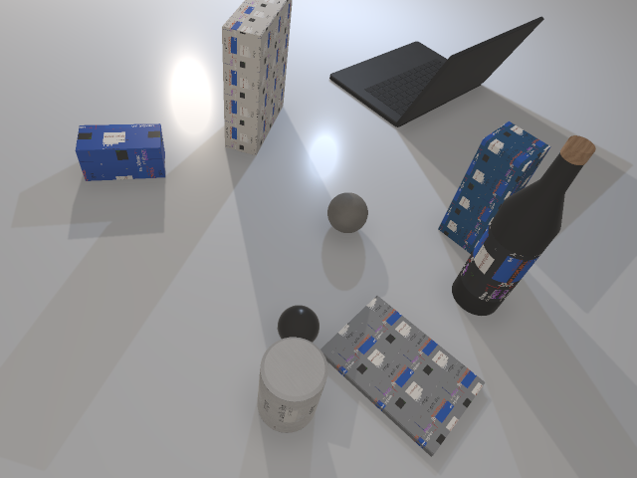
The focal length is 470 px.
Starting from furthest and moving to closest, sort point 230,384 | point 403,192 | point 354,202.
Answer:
point 403,192
point 354,202
point 230,384

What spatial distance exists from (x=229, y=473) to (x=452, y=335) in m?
0.358

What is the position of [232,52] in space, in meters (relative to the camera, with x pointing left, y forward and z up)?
(0.134, 0.733, 0.291)

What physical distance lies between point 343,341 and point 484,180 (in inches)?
12.44

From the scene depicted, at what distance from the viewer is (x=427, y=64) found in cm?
115.7

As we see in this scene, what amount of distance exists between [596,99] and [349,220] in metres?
0.852

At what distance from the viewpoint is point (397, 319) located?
681mm

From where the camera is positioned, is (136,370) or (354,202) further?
(354,202)

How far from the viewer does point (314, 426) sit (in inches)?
22.76

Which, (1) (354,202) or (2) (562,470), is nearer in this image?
(2) (562,470)

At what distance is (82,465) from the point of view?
0.518m

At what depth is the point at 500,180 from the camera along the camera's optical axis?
682 mm

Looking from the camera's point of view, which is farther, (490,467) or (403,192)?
(403,192)

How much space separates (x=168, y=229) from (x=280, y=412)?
0.362m

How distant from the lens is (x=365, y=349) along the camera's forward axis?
64.4cm

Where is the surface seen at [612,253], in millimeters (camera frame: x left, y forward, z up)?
(-526, 840, -26)

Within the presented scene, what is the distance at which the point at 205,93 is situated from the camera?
98.4 cm

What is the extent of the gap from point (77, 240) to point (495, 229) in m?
0.601

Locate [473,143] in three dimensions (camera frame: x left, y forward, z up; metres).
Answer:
(-0.327, 0.994, 0.201)

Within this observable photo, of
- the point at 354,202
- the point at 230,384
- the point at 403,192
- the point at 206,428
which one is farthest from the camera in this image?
the point at 403,192

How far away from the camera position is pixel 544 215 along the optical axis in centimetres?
56.1

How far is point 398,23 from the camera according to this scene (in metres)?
1.307

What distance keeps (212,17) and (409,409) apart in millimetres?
1051
